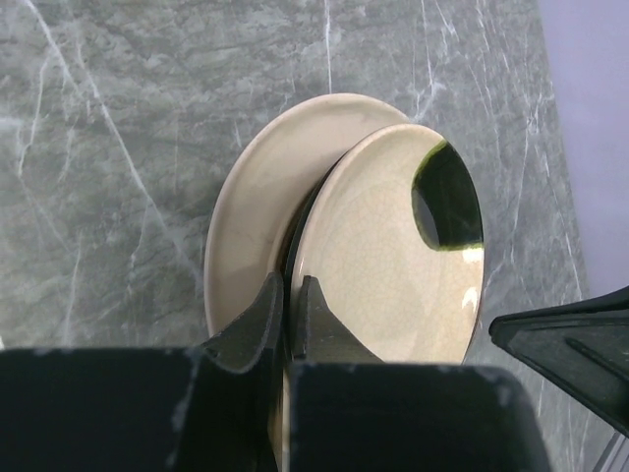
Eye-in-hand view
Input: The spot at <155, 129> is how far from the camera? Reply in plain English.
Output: Roughly 206 millimeters.
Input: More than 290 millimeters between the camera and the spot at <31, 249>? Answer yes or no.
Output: No
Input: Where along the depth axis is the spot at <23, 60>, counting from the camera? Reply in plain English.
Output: Roughly 174 millimeters from the viewpoint.
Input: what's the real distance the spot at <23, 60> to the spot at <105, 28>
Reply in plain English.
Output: It's about 42 millimeters.
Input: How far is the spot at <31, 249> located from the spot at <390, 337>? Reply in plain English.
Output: About 177 millimeters.
